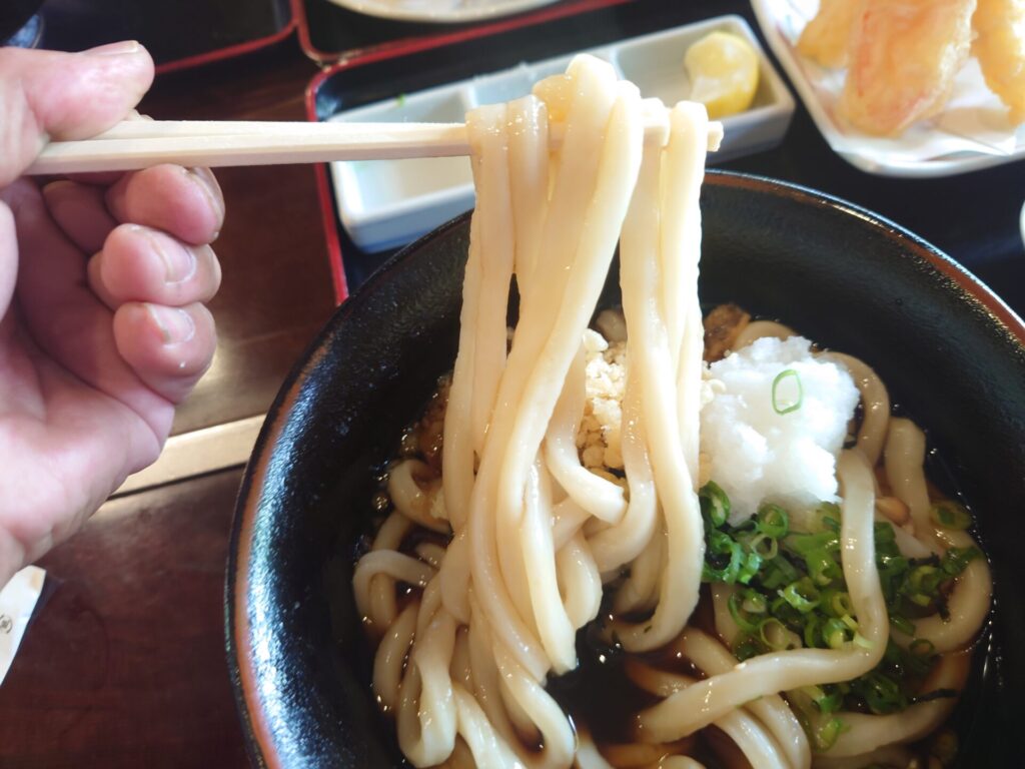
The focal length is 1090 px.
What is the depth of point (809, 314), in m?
0.340
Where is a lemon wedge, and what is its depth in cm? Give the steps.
Location: (723, 73)
Opposite edges: (715, 32), (730, 114)
Span in the image = sqrt((730 - 715)**2 + (114 - 32)**2) = 83 px
Physical span ~ 3.1 cm
Depth = focal length * physical span / span in the image = 1090 * 3.1 / 83 = 40.7 cm
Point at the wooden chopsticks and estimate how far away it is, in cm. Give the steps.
Location: (257, 145)
Opposite edges: (27, 171), (719, 130)
Span in the image = sqrt((719 - 27)**2 + (171 - 130)**2) = 693 px
Physical span ~ 16.8 cm
Depth = focal length * physical span / span in the image = 1090 * 16.8 / 693 = 26.4 cm
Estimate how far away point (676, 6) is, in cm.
46.4
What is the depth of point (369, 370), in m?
0.316
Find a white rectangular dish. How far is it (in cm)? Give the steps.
Location: (449, 183)
Opposite edges: (334, 192), (765, 60)
Span in the image = sqrt((765 - 334)**2 + (192 - 60)**2) = 451 px
Physical span ~ 17.5 cm
Depth = focal length * physical span / span in the image = 1090 * 17.5 / 451 = 42.3 cm
